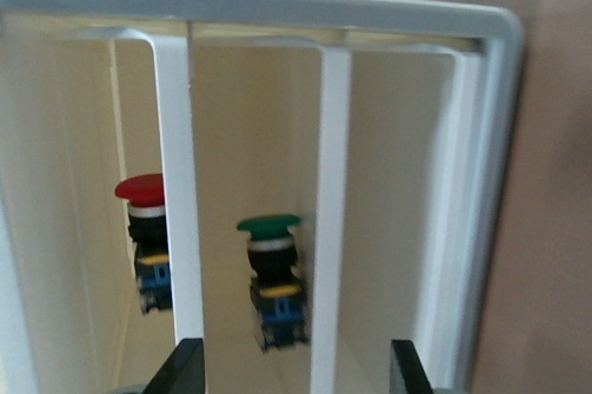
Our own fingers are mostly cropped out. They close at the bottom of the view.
Question: What up/down adjustment of the end effector, in its own frame, centers it on the green-capped button seen at <266, 227>, in cm? Roughly is fine. Number only. Positive means down.
Answer: -4

Question: is the green-capped button seen at <266, 227> more right than the gripper fingers
(Y/N)
Answer: N

Question: if the hand moves 6 cm straight ahead, does it still fall short of the green-capped button seen at <266, 227>
(Y/N)
Answer: Y

